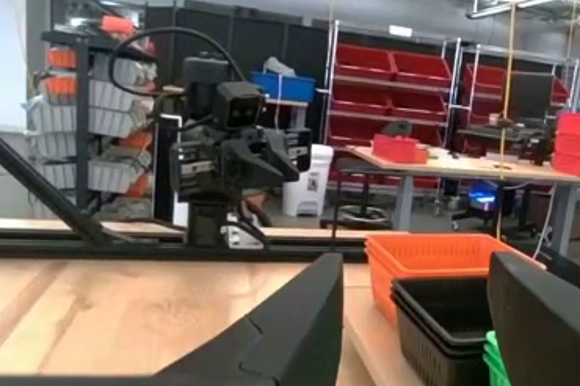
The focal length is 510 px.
(1) With depth held fixed, what translation aligns the gripper with the black basket at (x=442, y=347) in centimeters? Digits only. Use signs: + is right and up.
Solution: (4.1, -16.5)
(2) how far do the fingers have to go forward to get to the black basket at (x=442, y=347)
(in centimeters) Digits only.
Solution: 18.5
